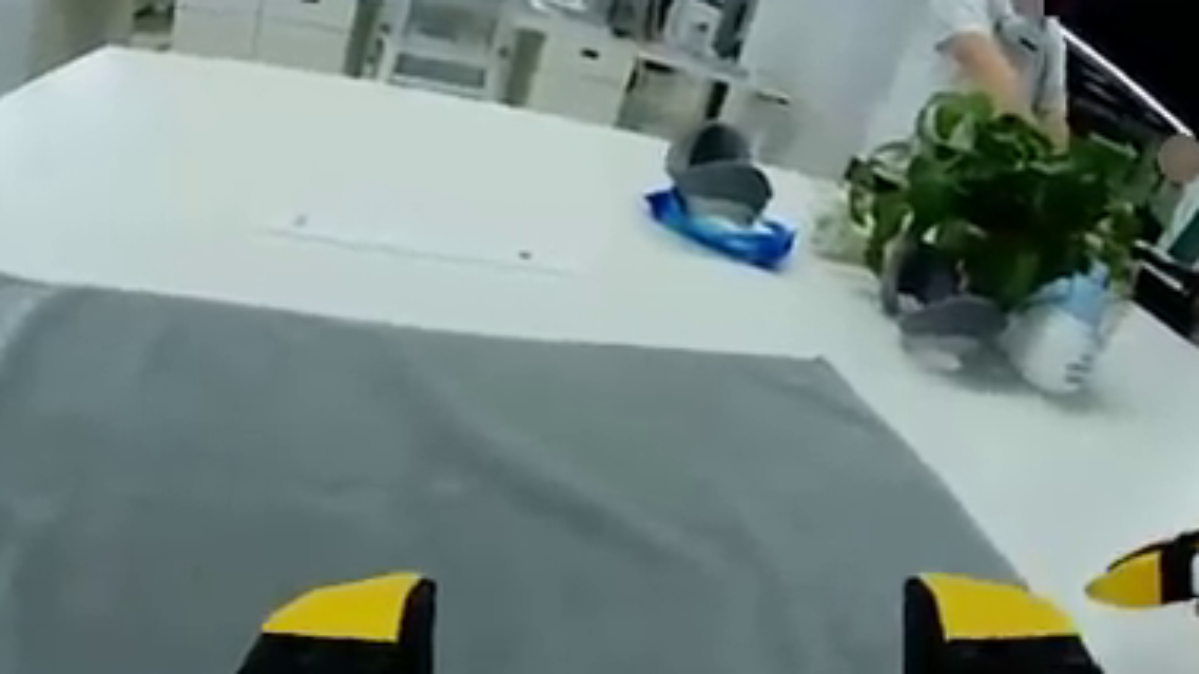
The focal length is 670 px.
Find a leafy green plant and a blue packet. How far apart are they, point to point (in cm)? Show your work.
Leafy green plant: at (1017, 207), depth ≈ 67.6 cm
Blue packet: at (757, 245), depth ≈ 75.3 cm
Offset across the image ≈ 28.6 cm
Depth offset = 75.3 − 67.6 = 7.7 cm
Straight-line distance = √(offset across the image² + depth offset²) = √(28.6² + 7.7²) = 29.6 cm
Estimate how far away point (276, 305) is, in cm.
37.8
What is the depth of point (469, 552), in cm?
27.2
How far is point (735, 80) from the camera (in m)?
3.082
